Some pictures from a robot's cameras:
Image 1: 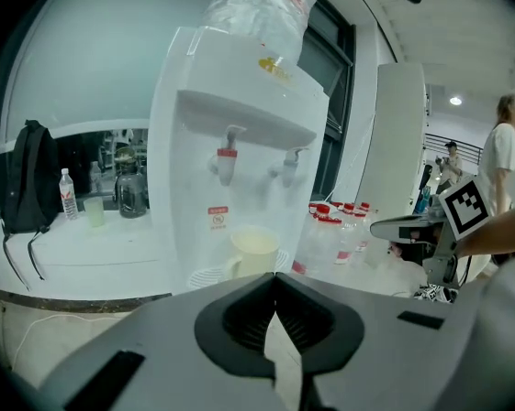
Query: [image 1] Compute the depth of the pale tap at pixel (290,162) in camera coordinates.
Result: 21.5 centimeters
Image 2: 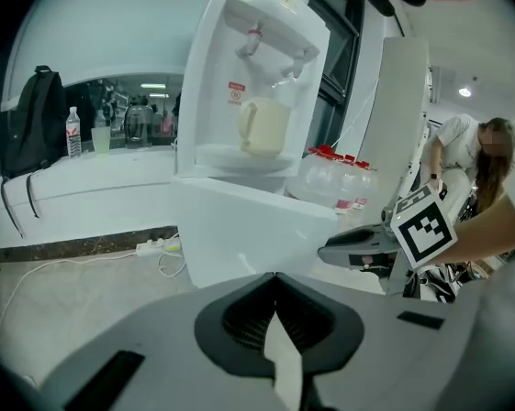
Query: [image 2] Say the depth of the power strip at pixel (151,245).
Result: 50.3 centimeters
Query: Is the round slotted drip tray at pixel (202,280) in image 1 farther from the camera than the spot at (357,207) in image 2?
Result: nope
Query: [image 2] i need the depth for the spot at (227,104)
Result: 22.8 centimeters
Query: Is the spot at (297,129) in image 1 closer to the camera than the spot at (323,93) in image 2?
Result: yep
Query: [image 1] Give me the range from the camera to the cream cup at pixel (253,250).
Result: 19.7 centimeters
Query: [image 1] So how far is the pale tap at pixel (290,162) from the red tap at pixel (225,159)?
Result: 10.7 centimeters
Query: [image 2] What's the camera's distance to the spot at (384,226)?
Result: 15.0 centimeters
